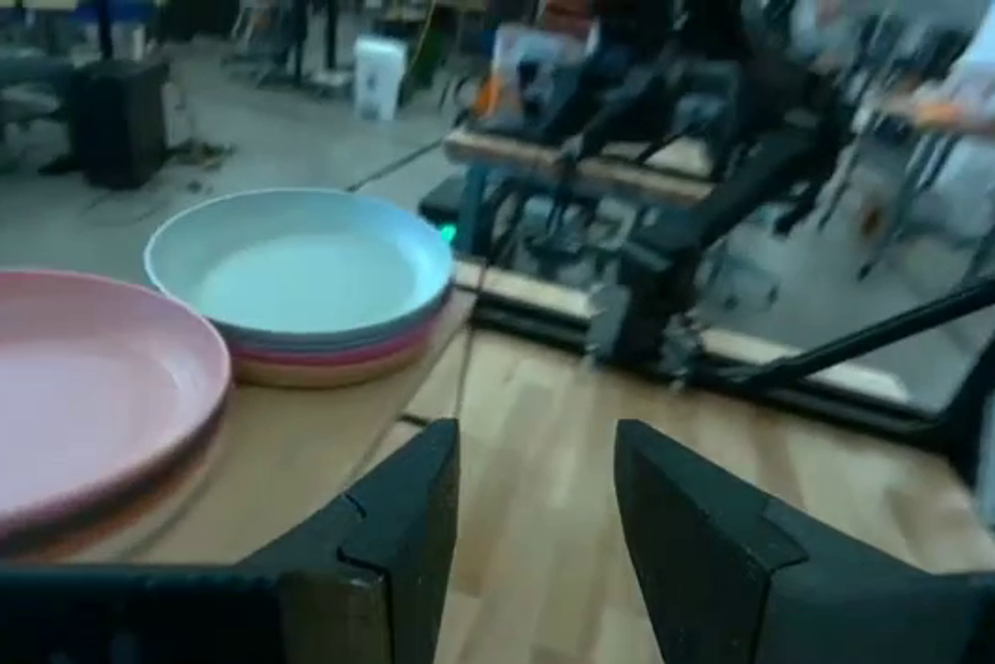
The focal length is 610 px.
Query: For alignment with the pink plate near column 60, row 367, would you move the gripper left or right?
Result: left
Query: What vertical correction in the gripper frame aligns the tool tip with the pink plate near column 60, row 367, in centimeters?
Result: down: 6 centimeters
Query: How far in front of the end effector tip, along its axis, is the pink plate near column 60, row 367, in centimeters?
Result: approx. 18 centimeters
